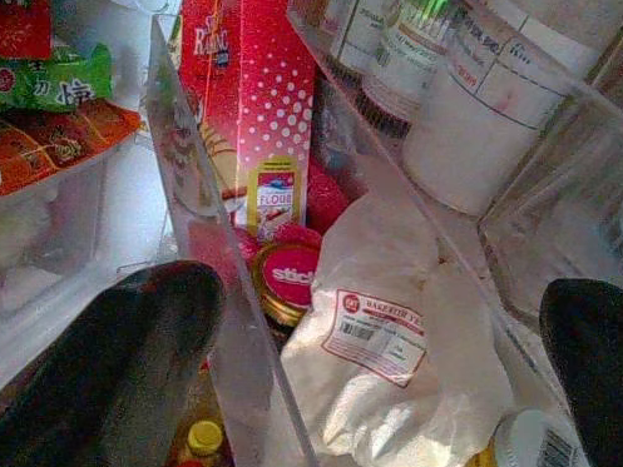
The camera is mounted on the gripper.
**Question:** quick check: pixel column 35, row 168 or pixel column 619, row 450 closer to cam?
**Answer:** Pixel column 619, row 450.

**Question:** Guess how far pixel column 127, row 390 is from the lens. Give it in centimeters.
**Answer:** 6.6 centimetres.

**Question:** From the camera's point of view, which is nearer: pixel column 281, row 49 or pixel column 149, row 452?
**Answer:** Pixel column 149, row 452.

